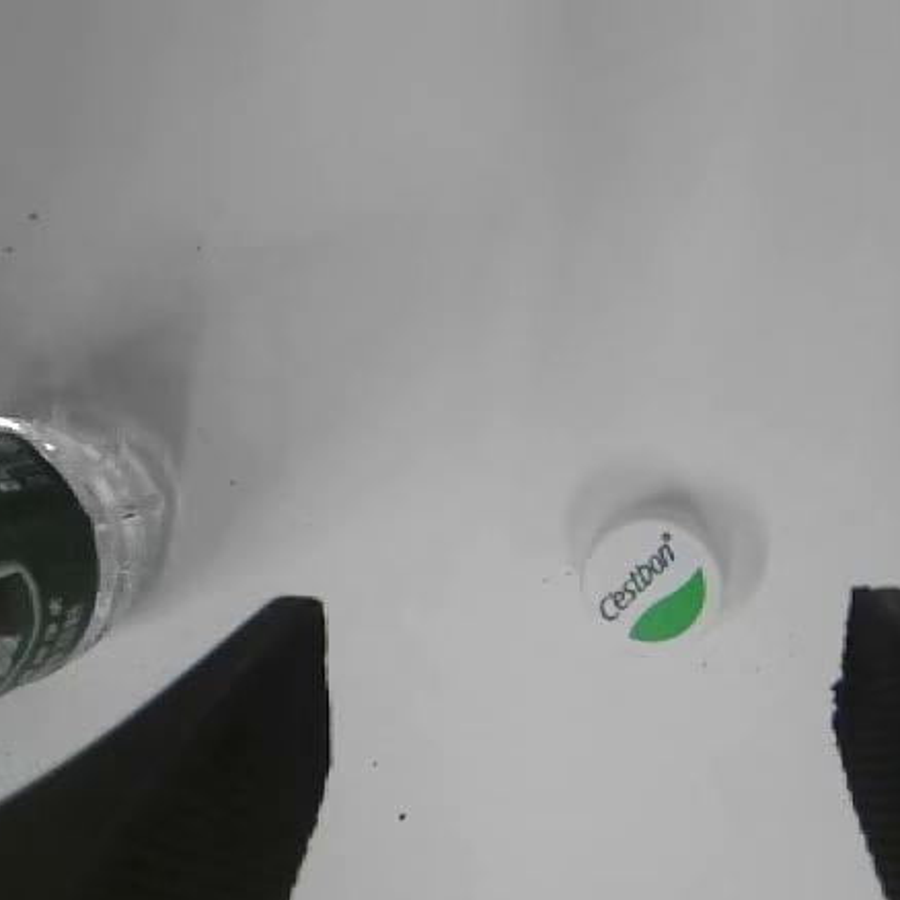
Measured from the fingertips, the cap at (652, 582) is 8.8 centimeters away.
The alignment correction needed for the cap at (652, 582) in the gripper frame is 1.5 centimeters to the right and 3.7 centimeters down.
